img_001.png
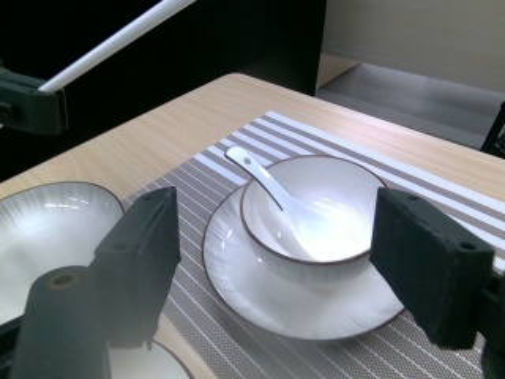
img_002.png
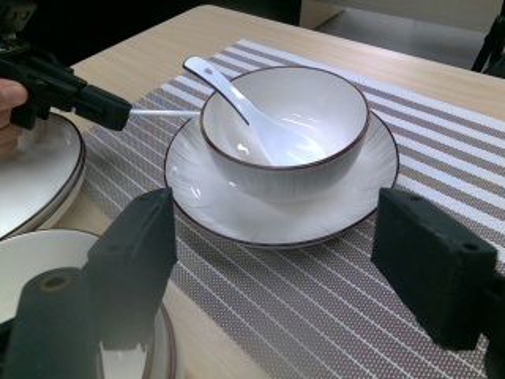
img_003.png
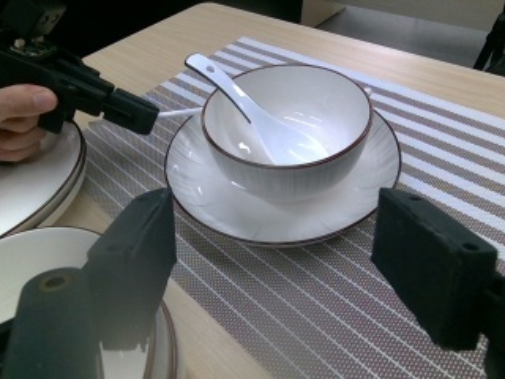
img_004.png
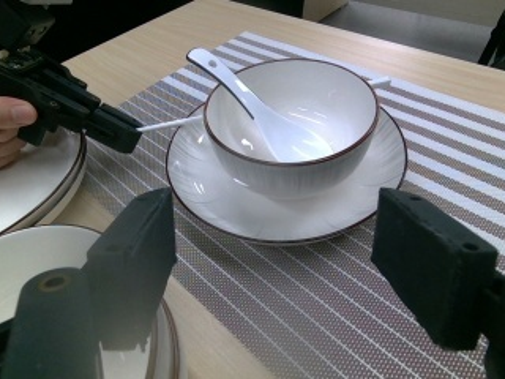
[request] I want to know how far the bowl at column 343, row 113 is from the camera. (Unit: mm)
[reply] Somewhere near 250 mm.
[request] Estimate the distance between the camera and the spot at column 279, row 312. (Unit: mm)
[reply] I'd estimate 211 mm.
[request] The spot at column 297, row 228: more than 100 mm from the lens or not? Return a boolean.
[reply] true
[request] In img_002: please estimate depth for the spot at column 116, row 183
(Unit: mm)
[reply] Maybe 309 mm.
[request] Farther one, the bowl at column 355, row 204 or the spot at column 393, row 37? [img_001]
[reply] The spot at column 393, row 37 is further away.
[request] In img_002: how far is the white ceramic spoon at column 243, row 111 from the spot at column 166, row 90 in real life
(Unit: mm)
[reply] Approximately 191 mm.
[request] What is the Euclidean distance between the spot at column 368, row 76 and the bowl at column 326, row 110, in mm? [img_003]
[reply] Roughly 156 mm in a straight line.
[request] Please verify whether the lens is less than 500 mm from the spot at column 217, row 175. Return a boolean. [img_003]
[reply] true
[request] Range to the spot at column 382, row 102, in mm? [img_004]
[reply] It's roughly 341 mm from the lens.
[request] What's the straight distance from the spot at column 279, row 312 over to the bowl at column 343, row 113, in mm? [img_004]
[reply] About 145 mm apart.
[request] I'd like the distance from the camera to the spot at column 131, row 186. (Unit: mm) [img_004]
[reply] 294 mm from the camera.
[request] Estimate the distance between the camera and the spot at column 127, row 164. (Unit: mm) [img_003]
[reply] Approximately 322 mm.
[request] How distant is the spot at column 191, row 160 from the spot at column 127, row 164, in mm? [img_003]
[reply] Straight line: 74 mm.
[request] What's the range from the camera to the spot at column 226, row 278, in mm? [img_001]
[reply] It's roughly 283 mm from the lens.
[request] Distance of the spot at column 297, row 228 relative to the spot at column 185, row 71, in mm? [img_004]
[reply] About 272 mm apart.
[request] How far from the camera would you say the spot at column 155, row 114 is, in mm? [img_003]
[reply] I'd estimate 286 mm.
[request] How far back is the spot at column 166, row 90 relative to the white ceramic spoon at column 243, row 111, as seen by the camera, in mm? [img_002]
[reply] 154 mm behind.
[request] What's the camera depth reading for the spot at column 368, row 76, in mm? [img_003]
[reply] 385 mm.
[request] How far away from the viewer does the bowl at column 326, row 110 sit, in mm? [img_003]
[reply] Maybe 264 mm.
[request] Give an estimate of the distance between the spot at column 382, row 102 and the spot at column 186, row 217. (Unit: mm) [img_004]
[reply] Approximately 223 mm.
